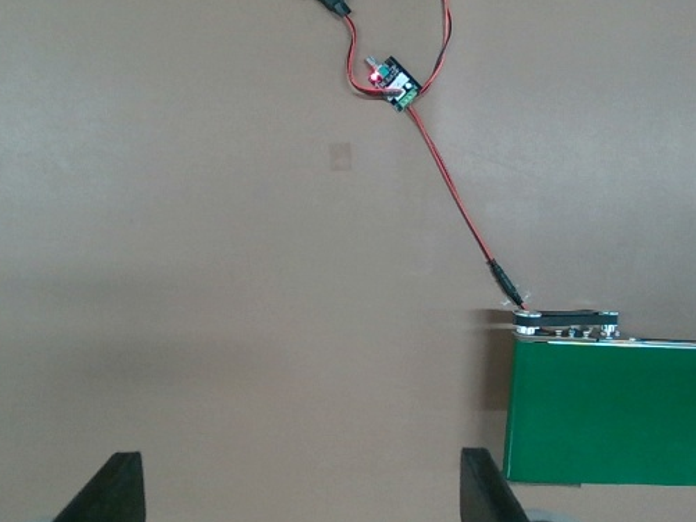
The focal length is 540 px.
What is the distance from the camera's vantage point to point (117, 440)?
1.974ft

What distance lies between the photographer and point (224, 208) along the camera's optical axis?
1.905ft

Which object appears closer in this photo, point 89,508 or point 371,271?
point 89,508

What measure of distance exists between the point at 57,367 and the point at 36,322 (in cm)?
5.4

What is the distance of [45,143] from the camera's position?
1.850ft

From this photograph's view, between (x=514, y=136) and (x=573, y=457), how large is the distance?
0.34 m

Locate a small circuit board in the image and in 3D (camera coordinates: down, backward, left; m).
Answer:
(392, 82), at (-0.188, -0.565, -0.047)

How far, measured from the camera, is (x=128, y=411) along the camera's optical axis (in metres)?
0.60

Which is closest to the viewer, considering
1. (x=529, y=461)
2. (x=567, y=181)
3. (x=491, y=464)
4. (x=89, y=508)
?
(x=89, y=508)

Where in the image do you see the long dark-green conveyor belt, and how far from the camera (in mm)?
[648,413], 556 mm

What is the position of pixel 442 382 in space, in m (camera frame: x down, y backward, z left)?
(0.138, -0.614, -0.107)

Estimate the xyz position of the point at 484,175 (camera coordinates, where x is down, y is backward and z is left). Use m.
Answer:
(-0.094, -0.591, -0.149)

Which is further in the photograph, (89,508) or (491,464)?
(491,464)

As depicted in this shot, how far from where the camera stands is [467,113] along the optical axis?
1.910ft

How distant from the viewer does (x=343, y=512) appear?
62.5 centimetres

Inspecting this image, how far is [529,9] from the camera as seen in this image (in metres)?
0.57

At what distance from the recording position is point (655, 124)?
59.4 centimetres

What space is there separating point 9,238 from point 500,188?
53.8 cm

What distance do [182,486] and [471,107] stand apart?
1.752 feet
